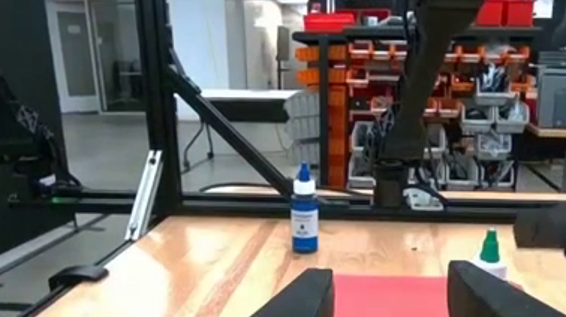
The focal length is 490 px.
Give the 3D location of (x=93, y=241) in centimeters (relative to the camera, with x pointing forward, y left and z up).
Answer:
(323.2, 119.8, -54.1)

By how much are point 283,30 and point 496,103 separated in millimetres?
2991

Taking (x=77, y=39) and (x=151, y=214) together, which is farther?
(x=77, y=39)

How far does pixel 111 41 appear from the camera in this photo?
484.6 cm

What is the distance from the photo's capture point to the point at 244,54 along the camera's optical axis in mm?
4895

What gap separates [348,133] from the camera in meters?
2.530

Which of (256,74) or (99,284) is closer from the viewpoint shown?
(99,284)

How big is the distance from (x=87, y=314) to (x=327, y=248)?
29.3cm

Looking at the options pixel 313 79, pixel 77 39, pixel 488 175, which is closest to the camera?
pixel 488 175

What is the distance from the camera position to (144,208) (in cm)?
73.9

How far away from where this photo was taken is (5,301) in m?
2.436

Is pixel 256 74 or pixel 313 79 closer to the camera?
pixel 313 79

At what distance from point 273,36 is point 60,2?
6.428 ft

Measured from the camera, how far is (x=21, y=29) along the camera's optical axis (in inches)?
117.00

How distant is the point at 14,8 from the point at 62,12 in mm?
2079

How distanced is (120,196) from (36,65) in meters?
2.558

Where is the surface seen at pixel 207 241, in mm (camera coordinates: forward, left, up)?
(684, 102, -117)

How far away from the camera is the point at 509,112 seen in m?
2.158

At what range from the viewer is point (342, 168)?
261.4cm

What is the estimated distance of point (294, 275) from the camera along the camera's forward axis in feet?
1.838

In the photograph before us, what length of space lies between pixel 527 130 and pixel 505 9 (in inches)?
22.01

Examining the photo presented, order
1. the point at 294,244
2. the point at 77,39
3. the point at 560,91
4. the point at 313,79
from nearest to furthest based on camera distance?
1. the point at 294,244
2. the point at 560,91
3. the point at 313,79
4. the point at 77,39

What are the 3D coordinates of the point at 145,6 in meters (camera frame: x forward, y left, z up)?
(0.747, 0.194, 0.218)
